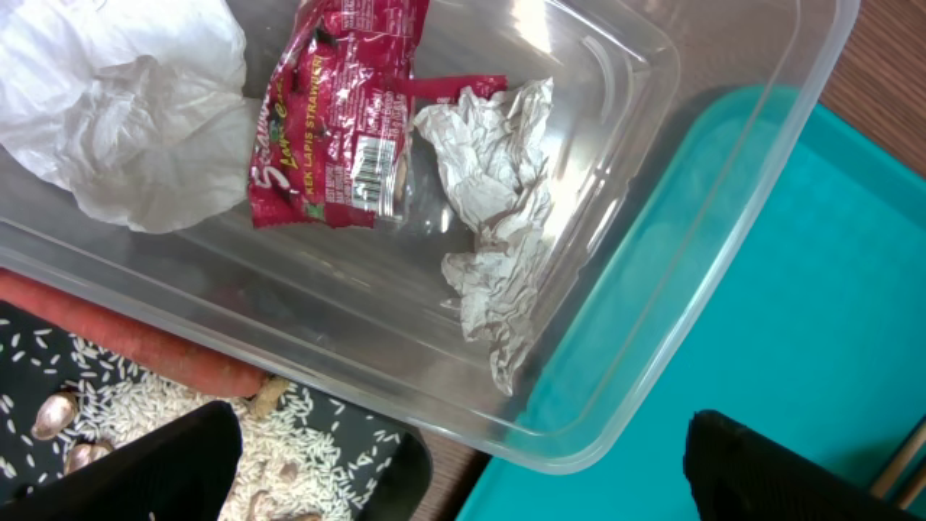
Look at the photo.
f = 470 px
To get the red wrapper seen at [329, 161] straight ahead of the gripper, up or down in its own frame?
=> For pointing at the red wrapper seen at [329, 161], the required vertical shift in the end effector's frame is up.
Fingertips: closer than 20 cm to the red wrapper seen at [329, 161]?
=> yes
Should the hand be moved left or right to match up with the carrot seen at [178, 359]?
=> To reach the carrot seen at [178, 359], the hand has to go left.
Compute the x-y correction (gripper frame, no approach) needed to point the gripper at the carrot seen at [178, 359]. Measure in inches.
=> In gripper coordinates, pointing the fingers straight at the carrot seen at [178, 359] calls for a shift of 4.9 in left and 2.2 in down.
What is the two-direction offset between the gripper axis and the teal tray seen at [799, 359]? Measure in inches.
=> To line the gripper up with the teal tray seen at [799, 359] in its own frame, it should move 8.0 in right and 4.2 in down.
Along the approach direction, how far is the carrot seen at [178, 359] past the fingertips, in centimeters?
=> The approach depth from the fingertips to the carrot seen at [178, 359] is about 9.5 cm.
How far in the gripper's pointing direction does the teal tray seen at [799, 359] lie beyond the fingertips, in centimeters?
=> Moving straight along its axis, the tool tip reaches the level of the teal tray seen at [799, 359] after 15.8 cm.
